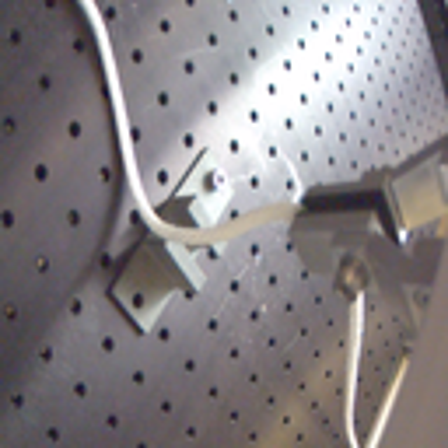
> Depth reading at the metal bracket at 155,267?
0.207 metres
